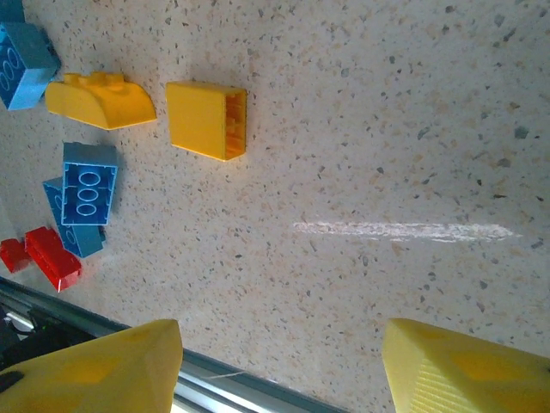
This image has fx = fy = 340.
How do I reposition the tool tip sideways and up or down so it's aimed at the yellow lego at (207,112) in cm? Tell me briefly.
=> Slide 3.3cm to the left and 4.4cm up.
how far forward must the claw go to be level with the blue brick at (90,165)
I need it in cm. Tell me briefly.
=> About 14.6cm.
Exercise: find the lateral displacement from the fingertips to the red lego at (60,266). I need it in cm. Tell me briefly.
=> My estimate is 22.4cm to the left.
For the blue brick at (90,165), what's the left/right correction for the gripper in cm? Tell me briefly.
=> It's 12.7cm to the left.
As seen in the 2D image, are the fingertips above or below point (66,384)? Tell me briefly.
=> The fingertips appear above point (66,384) in the 2D image.
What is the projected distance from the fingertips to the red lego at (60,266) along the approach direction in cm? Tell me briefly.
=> That'd be 21.2cm.
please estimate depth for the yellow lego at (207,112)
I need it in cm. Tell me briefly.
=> Its depth is about 15.3cm.
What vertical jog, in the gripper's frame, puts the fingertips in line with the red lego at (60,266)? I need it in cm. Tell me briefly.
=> Move the gripper 13.1cm down.
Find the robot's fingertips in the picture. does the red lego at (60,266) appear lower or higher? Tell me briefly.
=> The red lego at (60,266) is higher in the picture.
